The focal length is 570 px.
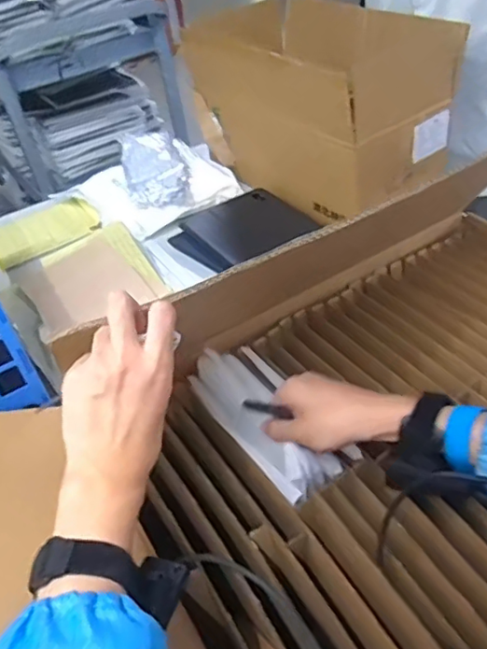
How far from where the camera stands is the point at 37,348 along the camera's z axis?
31.59 inches

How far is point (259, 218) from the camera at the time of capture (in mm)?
894

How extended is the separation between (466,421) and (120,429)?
26.5cm

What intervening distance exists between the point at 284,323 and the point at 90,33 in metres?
1.228

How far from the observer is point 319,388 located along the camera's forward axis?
50.8 centimetres

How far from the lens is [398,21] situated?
84.2cm

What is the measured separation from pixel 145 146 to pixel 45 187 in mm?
793

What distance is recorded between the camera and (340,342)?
0.673m

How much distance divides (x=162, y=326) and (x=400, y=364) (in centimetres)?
33.9

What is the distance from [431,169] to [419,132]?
0.086 metres

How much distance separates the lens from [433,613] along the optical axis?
1.479ft

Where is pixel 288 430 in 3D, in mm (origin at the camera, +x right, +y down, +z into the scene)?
(41, 96, 516)

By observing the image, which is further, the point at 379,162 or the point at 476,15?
the point at 476,15

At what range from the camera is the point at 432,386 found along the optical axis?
61.0 cm

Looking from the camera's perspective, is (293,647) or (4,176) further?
(4,176)

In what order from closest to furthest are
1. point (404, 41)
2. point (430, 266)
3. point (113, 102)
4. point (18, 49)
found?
point (430, 266) < point (404, 41) < point (18, 49) < point (113, 102)

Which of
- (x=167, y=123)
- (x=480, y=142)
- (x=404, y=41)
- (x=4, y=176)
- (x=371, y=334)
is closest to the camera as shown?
(x=371, y=334)

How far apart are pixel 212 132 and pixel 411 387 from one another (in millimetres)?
626

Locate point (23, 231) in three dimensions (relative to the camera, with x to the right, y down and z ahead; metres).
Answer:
(-0.386, -0.165, 1.014)

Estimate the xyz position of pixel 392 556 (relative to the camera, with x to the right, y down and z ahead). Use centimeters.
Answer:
(12.7, 19.7, 48.4)

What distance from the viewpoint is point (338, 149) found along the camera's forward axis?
31.46 inches

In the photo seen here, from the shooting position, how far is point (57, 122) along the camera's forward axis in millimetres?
1616

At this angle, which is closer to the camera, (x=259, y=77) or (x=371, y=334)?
(x=371, y=334)
